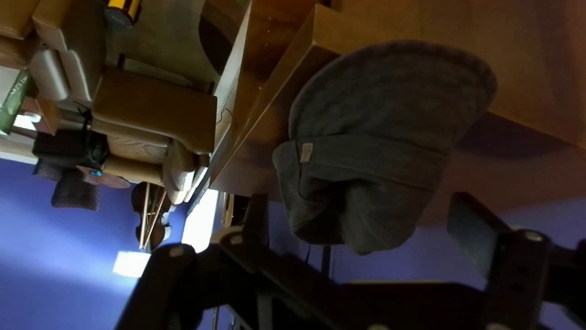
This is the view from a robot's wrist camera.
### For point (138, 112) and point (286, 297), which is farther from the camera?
point (138, 112)

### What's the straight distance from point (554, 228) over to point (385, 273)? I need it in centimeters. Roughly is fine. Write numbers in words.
thirty-six centimetres

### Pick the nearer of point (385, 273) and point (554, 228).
point (554, 228)

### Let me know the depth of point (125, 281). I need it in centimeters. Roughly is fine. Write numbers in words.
four hundred fifty-eight centimetres

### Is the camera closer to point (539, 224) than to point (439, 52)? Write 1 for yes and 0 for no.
0

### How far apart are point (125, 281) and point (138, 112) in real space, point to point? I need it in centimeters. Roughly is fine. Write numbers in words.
three hundred seventeen centimetres

